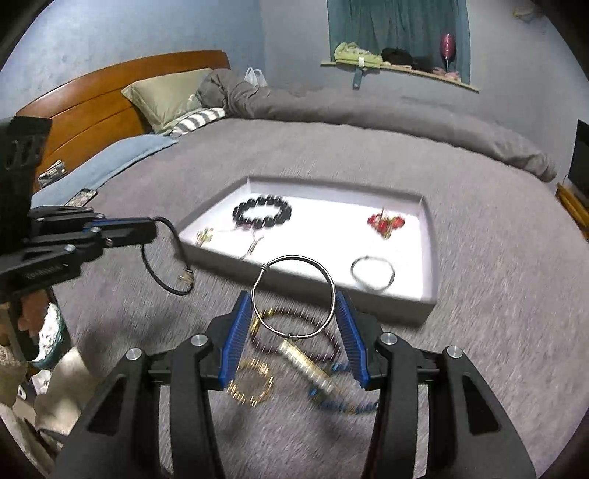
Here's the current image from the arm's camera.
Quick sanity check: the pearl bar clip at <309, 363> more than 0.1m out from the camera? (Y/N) Y.
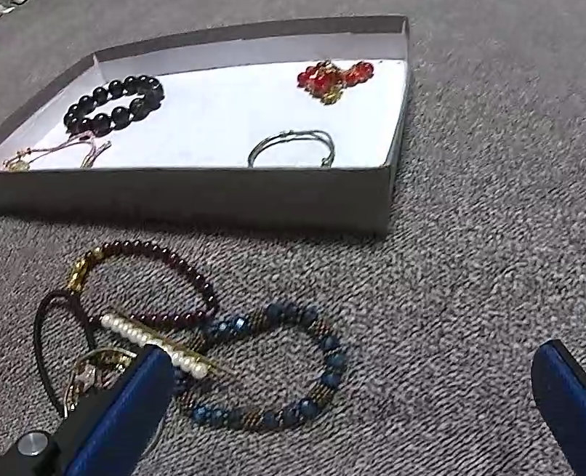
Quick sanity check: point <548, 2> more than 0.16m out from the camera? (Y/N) Y.
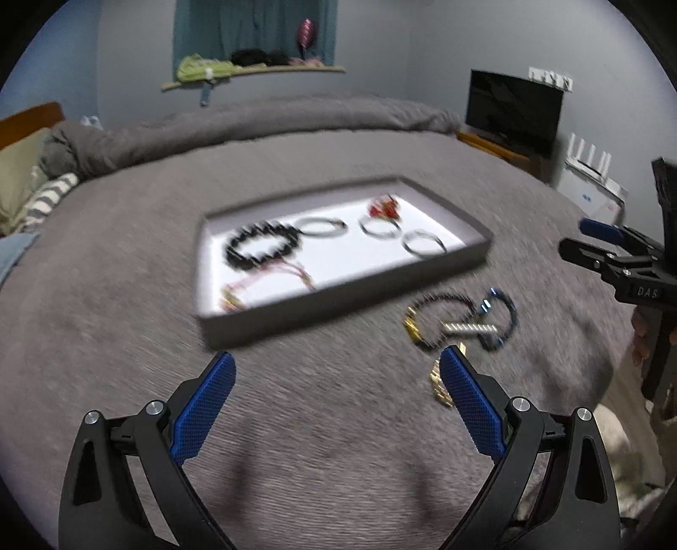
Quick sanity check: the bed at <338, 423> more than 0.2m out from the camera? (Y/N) N.
